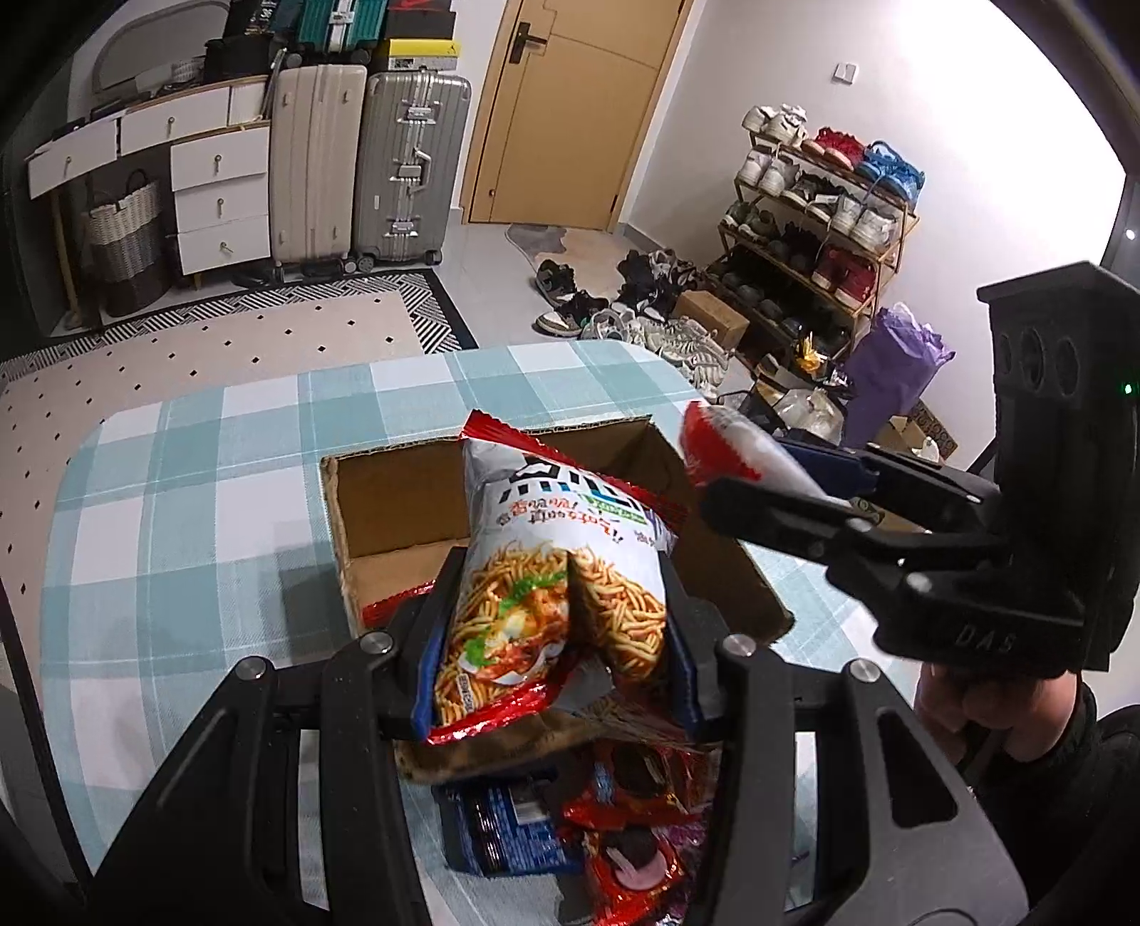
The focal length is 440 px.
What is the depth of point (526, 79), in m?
1.463
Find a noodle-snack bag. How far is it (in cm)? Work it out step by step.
Location: (568, 541)
Edges: (461, 578), (664, 599)
Size in the image = √((664 - 461)² + (599 - 578)²) = 204 px
Real size ≈ 4.4 cm
Distance from the camera = focal length · real size / size in the image = 440 · 4.4 / 204 = 9.5 cm
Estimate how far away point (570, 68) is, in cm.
149.1
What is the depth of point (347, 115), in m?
0.939
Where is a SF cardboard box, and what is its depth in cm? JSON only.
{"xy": [397, 503], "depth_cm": 23.2}
